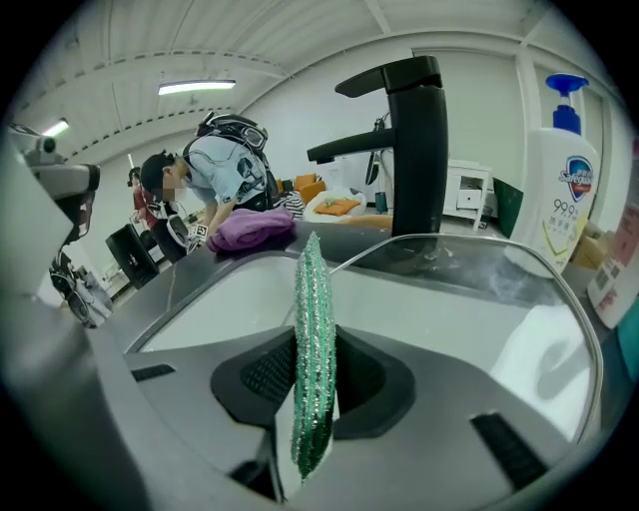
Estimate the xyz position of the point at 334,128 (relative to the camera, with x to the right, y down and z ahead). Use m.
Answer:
(0.203, -2.034, 2.059)

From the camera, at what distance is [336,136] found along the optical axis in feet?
6.592

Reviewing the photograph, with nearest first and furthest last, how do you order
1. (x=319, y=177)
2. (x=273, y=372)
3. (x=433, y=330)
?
(x=273, y=372) < (x=433, y=330) < (x=319, y=177)

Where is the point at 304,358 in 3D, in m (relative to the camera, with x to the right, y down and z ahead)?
(-0.010, 0.056, 0.068)

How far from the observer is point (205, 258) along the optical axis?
0.235 meters

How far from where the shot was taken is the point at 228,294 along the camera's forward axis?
185mm

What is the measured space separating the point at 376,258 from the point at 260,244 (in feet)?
0.602

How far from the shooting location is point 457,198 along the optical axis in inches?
53.87

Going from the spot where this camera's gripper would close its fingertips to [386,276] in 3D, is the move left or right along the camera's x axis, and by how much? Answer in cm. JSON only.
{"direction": "right", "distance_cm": 6.9}

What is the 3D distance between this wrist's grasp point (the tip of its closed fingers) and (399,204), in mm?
131

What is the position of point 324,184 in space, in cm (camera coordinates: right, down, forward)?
(4.6, -130.8, 276.1)

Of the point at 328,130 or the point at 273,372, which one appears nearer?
the point at 273,372

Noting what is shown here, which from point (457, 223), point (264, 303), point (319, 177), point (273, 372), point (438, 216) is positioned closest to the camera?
point (273, 372)

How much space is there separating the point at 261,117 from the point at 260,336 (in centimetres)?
407.1

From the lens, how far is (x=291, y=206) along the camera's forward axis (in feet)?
8.445

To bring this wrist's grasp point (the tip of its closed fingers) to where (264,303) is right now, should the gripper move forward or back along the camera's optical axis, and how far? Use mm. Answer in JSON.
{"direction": "forward", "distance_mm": 68}

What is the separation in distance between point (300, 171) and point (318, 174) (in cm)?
43.5

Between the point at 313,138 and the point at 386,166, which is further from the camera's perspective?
the point at 313,138

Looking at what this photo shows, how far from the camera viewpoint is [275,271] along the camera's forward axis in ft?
0.671

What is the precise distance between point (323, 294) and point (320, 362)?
3.8cm

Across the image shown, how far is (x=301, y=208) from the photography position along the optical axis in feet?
7.972

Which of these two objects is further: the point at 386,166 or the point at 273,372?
the point at 386,166

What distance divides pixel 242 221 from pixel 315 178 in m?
2.860

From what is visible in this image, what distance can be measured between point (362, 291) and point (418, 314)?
52 millimetres

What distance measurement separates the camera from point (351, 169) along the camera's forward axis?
2.220 meters

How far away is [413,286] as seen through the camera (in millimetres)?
121

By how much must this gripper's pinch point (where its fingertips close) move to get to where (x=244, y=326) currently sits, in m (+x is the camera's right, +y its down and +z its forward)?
(-0.085, 0.036, 0.048)
